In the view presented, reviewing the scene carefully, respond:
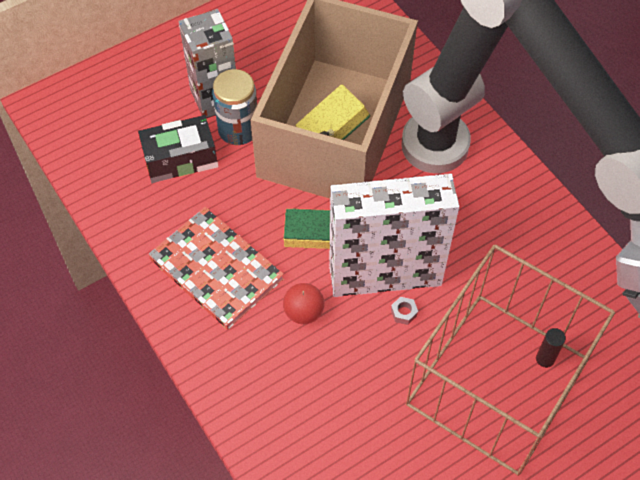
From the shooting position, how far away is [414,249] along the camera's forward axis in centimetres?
159.7

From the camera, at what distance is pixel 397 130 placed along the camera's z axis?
188.3cm

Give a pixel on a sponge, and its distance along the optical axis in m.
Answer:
(307, 228), 1.737 m

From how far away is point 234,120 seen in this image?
1.79 m

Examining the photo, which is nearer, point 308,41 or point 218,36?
point 218,36

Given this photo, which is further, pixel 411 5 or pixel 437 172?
pixel 411 5

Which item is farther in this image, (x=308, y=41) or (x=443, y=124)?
(x=308, y=41)

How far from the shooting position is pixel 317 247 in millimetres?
1751

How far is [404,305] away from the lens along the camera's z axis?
5.554ft

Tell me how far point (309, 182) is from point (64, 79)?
53.7 centimetres

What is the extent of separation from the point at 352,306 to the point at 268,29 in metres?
0.63

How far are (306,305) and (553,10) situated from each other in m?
0.59

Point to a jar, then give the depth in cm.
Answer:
[234,106], 176.4 cm

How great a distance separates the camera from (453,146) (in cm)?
182.2

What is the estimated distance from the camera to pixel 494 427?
1.59 metres

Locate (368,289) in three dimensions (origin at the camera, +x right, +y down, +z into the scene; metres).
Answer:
(0.081, 0.083, 1.697)

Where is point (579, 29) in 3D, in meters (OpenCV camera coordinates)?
(0.772, -0.626, 3.025)

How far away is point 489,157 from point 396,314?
376mm

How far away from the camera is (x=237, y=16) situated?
2.02m
